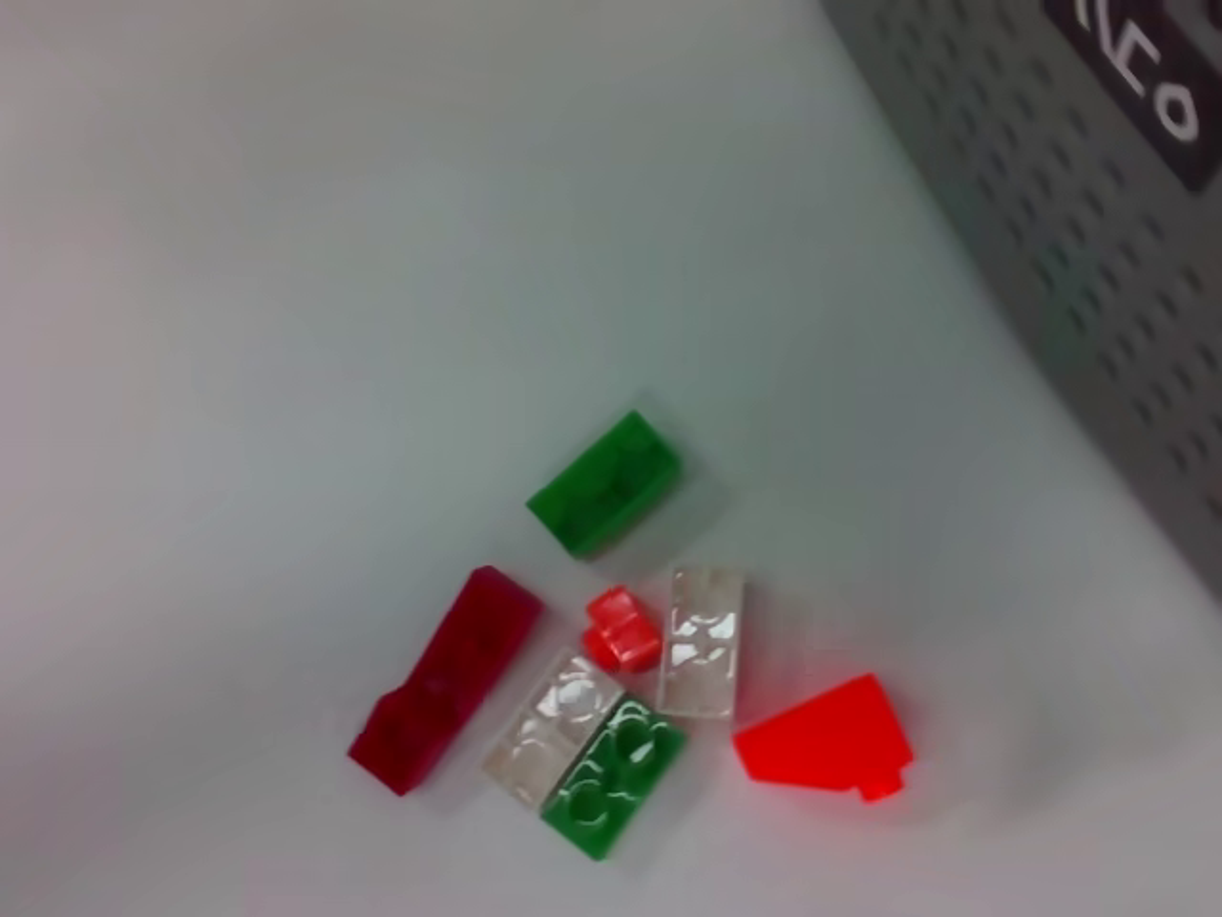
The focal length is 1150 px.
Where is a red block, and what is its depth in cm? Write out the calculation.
Position in the image: (413, 725)
Edge pixels: (374, 777), (515, 584)
Size in pixels = sqrt((515 - 374)^2 + (777 - 584)^2) = 239 px
Actual size: about 5.0 cm
Depth = focal length * actual size / size in pixels = 1150 * 5.0 / 239 = 24.1 cm
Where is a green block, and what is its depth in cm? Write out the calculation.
Position in the image: (625, 472)
Edge pixels: (553, 536), (663, 441)
Size in pixels = sqrt((663 - 553)^2 + (536 - 441)^2) = 145 px
Actual size: about 3.2 cm
Depth = focal length * actual size / size in pixels = 1150 * 3.2 / 145 = 25.4 cm
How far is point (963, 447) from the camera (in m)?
0.25
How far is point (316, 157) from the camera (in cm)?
28.6
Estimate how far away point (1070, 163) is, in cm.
18.8
